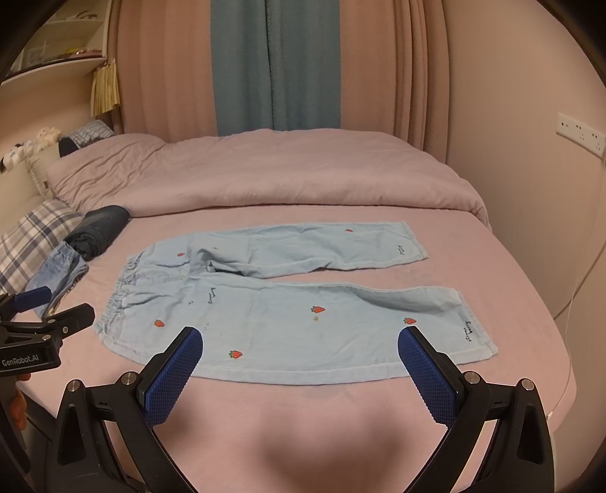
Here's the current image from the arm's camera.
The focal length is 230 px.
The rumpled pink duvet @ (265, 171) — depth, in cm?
approx. 69.6 centimeters
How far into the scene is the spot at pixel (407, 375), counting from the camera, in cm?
approx. 26.2 centimeters
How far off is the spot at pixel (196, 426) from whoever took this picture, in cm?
approx. 21.2 centimeters
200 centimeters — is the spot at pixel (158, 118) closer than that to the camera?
yes
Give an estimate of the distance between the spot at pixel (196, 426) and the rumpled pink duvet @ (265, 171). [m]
approx. 0.680 meters
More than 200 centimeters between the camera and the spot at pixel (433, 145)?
no
